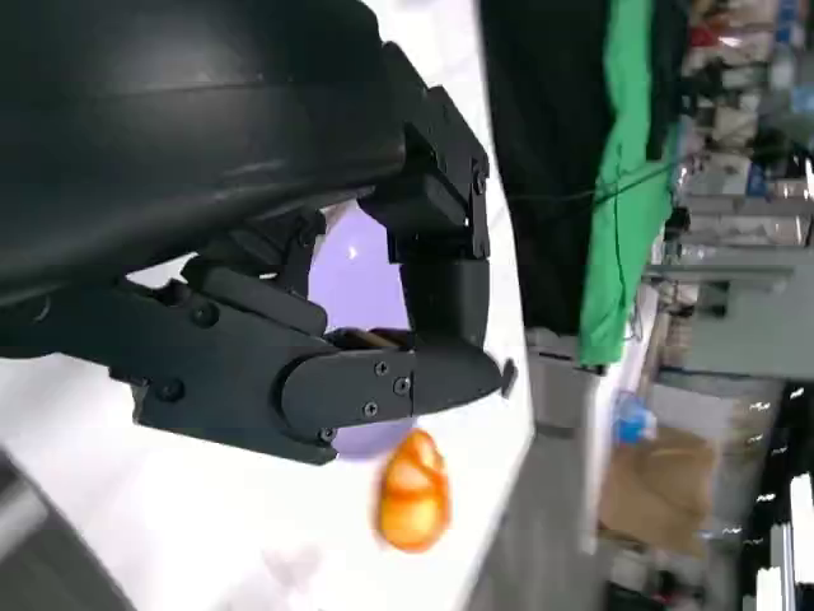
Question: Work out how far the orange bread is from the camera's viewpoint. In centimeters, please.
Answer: 43 centimetres

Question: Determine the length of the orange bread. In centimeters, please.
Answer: 10 centimetres

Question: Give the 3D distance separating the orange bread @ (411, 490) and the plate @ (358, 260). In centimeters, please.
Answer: 20 centimetres

